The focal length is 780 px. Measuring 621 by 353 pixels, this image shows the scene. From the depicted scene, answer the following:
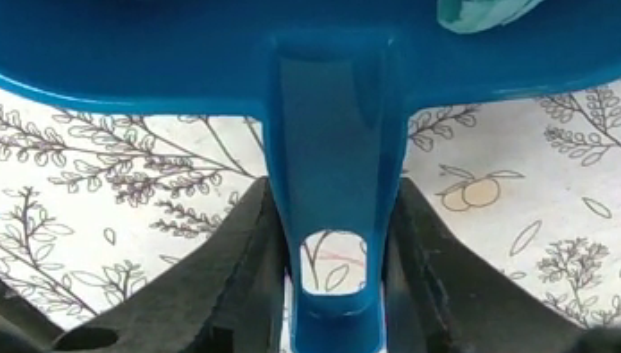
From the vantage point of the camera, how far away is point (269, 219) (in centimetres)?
12.3

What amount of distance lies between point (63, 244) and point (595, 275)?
13.3 centimetres

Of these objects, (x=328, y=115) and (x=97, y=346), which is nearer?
(x=97, y=346)

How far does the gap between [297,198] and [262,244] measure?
11 mm

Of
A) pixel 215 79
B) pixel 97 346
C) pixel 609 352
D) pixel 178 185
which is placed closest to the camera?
pixel 609 352

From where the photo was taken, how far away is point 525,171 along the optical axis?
173 mm

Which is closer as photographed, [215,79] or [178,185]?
[215,79]

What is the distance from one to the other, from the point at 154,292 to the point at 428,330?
0.03 meters

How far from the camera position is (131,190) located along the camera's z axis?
172 mm

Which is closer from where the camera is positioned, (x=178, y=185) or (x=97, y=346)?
(x=97, y=346)

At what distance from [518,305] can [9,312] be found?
18.1 cm

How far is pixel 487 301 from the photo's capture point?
8.6 cm

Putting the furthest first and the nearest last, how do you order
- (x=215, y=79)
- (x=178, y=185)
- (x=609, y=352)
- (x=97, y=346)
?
(x=178, y=185)
(x=215, y=79)
(x=97, y=346)
(x=609, y=352)

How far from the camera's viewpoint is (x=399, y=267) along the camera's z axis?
112 mm

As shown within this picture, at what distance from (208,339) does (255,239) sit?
0.03 meters

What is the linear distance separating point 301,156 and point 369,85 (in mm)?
15

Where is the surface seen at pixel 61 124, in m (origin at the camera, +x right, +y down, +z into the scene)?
(-0.050, -0.011, 0.157)

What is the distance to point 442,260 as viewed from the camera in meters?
0.10

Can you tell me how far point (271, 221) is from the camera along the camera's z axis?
4.83 inches

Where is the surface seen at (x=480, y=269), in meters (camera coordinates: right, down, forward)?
(0.021, 0.011, 0.098)

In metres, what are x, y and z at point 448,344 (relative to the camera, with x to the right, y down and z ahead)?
(0.013, 0.015, 0.072)

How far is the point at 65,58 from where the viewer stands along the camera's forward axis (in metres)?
0.11

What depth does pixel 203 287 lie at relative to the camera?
92 mm
